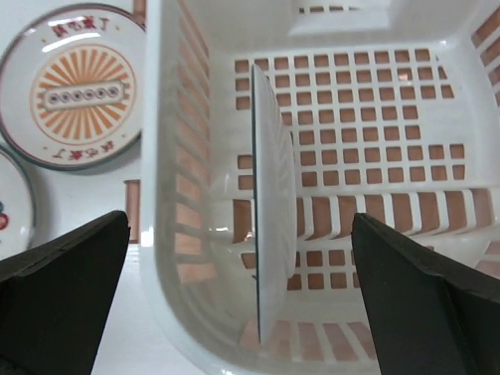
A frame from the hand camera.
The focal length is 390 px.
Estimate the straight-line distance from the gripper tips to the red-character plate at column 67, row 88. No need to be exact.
About 38 cm
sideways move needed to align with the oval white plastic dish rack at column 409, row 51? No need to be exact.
Right 17 cm
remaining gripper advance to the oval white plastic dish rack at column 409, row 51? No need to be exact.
About 29 cm
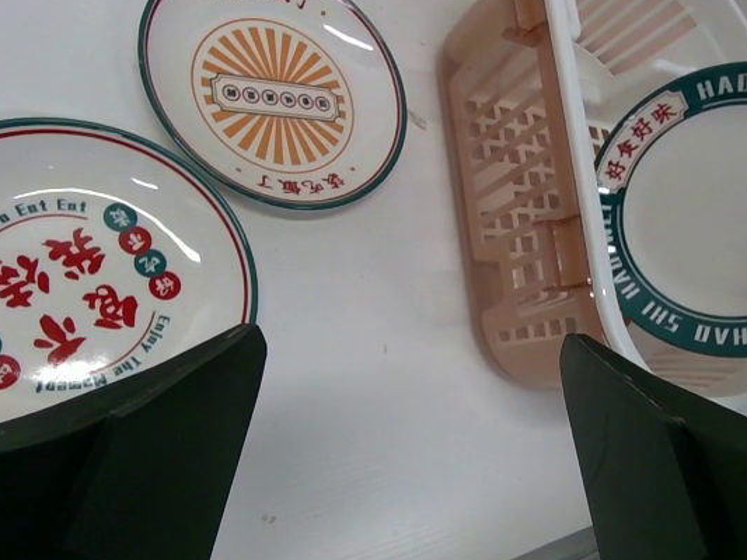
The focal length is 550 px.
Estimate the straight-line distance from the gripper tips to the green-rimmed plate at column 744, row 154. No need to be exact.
About 33 cm
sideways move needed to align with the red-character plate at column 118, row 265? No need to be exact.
Left 18 cm
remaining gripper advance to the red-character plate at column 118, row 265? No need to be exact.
About 13 cm
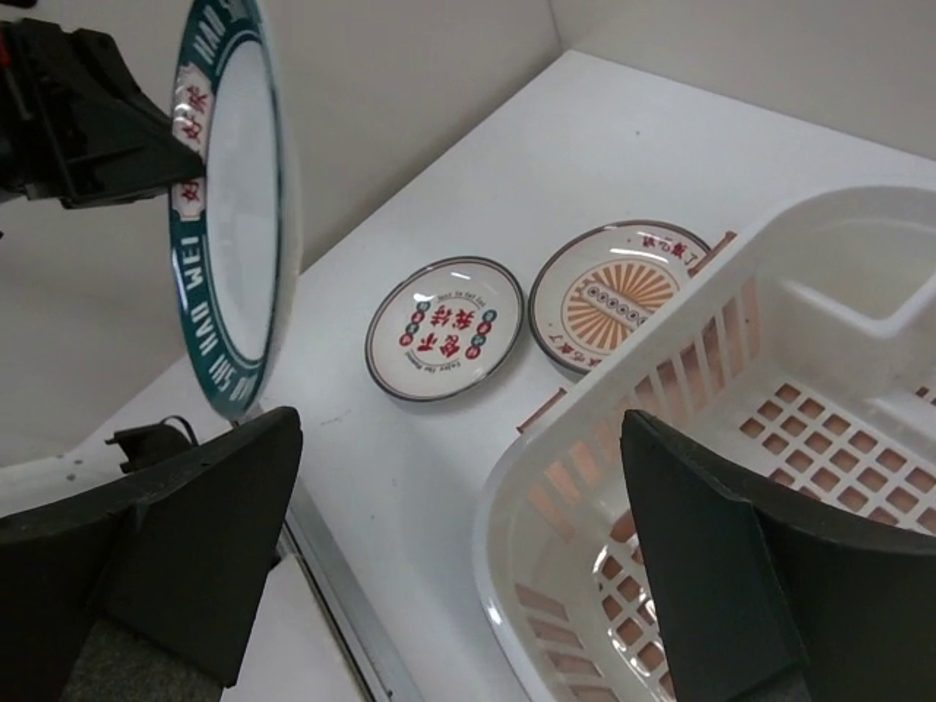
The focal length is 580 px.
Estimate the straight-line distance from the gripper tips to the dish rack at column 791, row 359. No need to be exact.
About 42 cm
